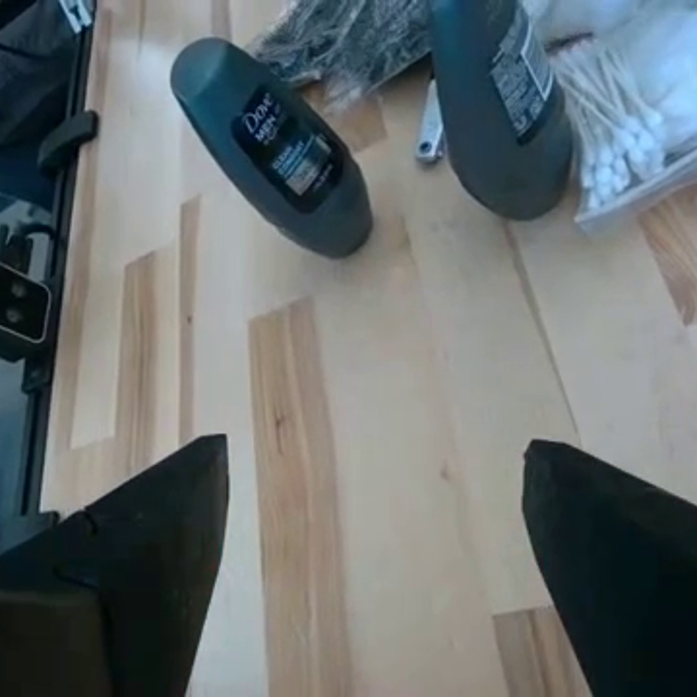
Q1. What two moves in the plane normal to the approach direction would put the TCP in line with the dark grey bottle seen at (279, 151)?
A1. 2.6 cm to the left, then 4.2 cm up.

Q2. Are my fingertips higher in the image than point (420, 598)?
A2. Yes.

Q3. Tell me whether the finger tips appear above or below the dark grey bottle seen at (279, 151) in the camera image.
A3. Below.

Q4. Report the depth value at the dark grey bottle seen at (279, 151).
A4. About 24.5 cm.

